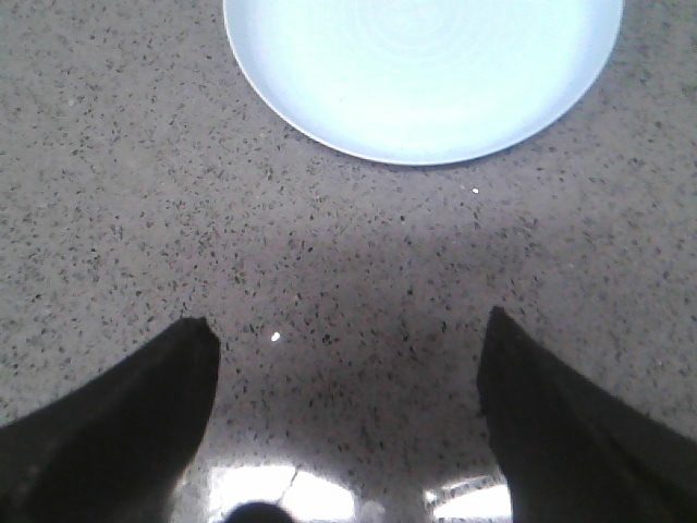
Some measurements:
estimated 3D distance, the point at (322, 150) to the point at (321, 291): 2.7 inches
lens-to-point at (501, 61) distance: 10.2 inches
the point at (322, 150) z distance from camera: 10.0 inches
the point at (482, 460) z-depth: 8.2 inches
